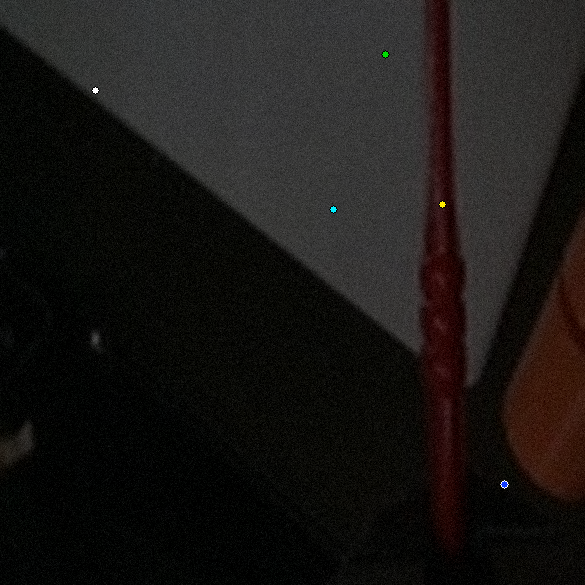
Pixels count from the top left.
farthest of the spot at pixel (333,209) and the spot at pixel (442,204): the spot at pixel (333,209)
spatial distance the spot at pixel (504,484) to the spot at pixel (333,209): 85 mm
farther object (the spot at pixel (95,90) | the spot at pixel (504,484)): the spot at pixel (95,90)
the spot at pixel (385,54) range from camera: 217 mm
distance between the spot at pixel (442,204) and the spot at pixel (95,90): 219 mm
